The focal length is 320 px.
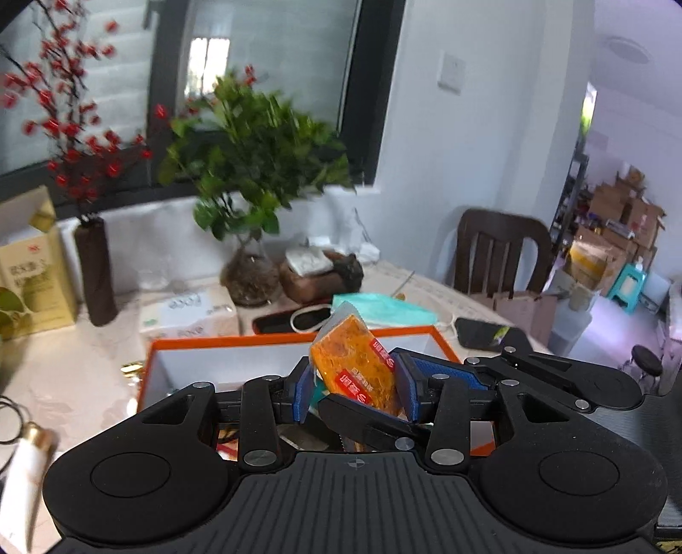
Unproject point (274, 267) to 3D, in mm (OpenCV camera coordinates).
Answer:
(-128, -34, 504)

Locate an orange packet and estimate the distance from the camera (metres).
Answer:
[356,367], 0.142 metres

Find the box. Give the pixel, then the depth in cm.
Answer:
(273, 341), 31.7 cm

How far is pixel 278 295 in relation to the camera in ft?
1.75

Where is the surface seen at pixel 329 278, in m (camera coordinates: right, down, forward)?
(-0.040, -0.017, 0.523)

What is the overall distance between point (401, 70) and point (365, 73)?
78mm

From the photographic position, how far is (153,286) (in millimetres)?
402

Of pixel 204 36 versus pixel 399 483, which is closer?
pixel 399 483

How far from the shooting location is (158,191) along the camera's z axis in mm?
450

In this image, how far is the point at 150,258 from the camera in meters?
0.47

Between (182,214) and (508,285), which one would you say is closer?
(182,214)

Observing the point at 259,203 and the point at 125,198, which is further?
the point at 125,198

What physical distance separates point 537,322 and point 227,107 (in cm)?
94.2

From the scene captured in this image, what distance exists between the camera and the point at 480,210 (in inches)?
33.43

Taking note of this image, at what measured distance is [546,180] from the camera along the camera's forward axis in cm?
91.7

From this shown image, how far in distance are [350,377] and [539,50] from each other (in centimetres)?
119.4

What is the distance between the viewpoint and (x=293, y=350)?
0.33 m

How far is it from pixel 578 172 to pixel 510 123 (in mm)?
701

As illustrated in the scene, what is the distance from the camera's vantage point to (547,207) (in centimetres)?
101.9
